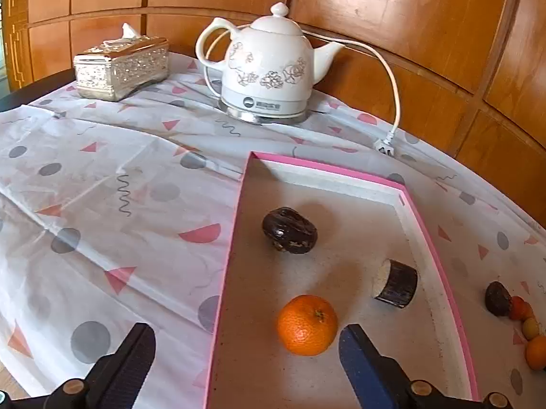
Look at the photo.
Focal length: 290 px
[INFO] true width of the orange located at (306, 323) (inches): 1.5
[INFO] the dark brown fruit located at (289, 230)_width (inches): 1.8
[INFO] farther from lens, the dark brown fruit located at (289, 230) or the orange located at (306, 323): dark brown fruit
